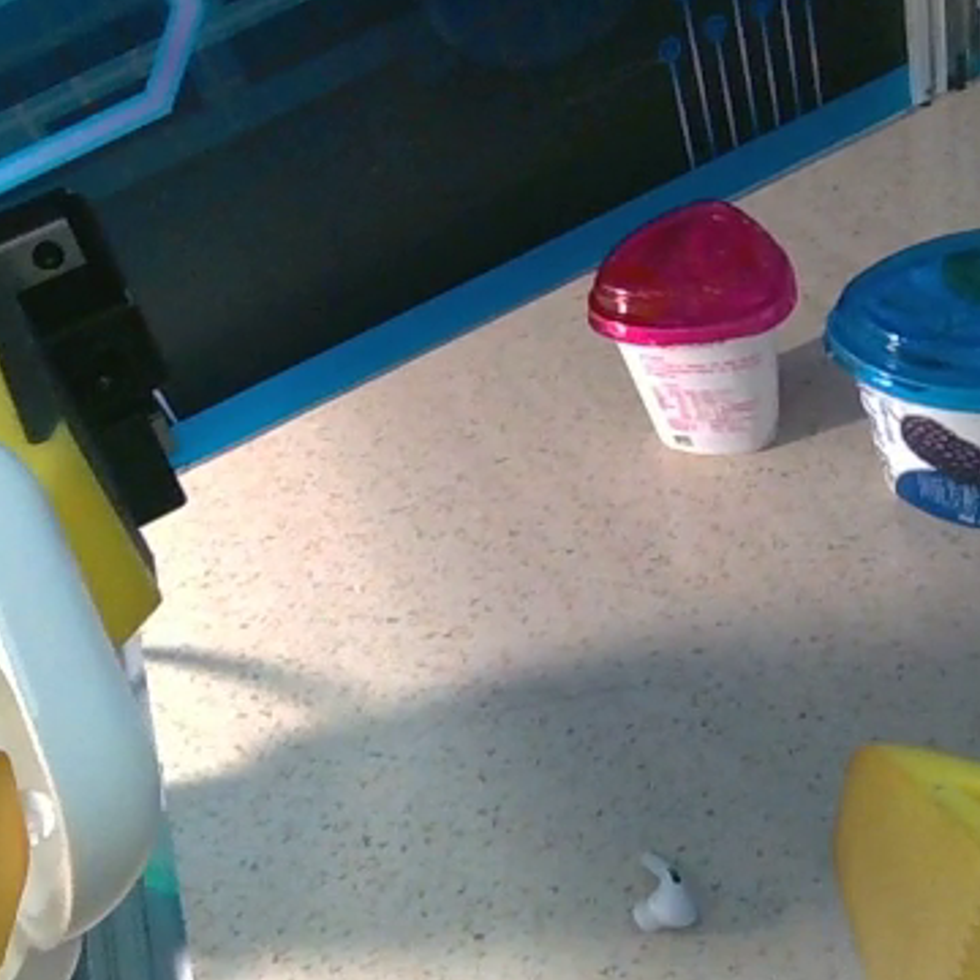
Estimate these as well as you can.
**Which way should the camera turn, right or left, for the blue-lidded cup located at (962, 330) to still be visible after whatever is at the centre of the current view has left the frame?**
Right.

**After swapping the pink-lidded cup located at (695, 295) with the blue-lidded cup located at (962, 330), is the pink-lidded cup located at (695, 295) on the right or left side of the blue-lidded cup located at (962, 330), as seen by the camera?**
Right.

